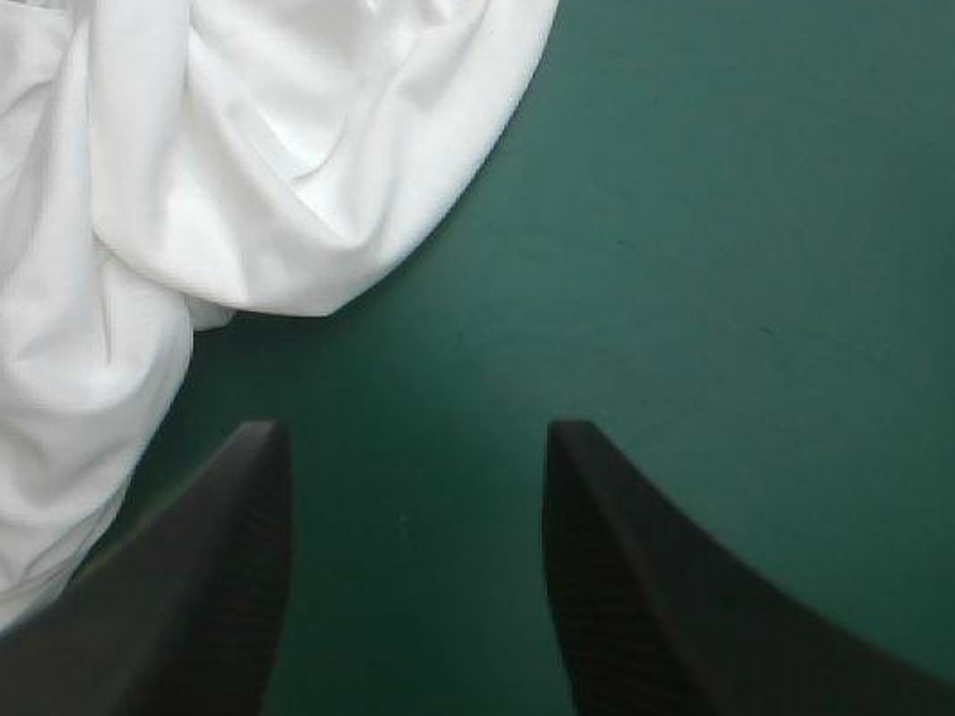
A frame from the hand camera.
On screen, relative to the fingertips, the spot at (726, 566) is lower.
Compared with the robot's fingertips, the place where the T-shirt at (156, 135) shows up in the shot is higher.
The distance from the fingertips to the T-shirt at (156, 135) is 20.9 centimeters.
